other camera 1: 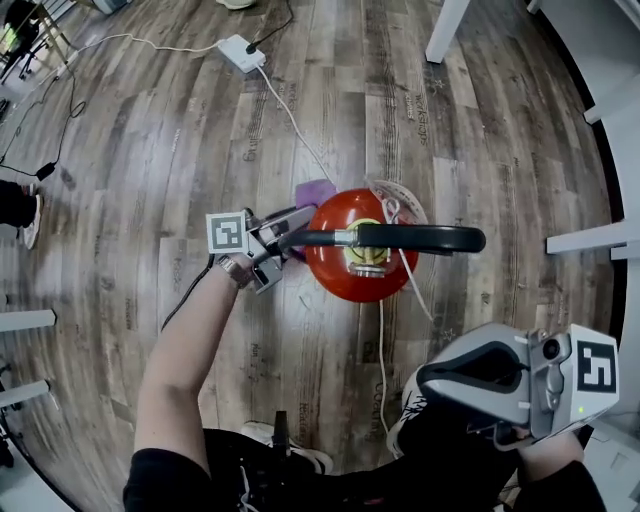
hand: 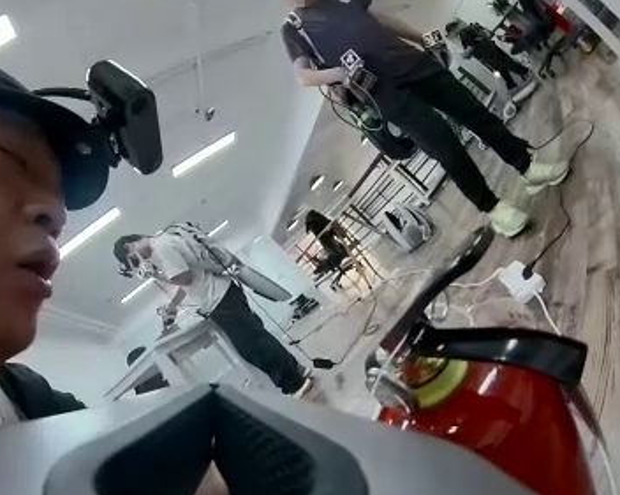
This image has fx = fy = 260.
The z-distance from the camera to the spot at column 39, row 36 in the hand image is 1.16m.
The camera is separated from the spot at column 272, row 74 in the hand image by 4.15m.
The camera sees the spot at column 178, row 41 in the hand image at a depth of 2.52m.
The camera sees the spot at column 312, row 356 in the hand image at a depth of 2.07m.
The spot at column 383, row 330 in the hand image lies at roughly 1.51m from the camera.
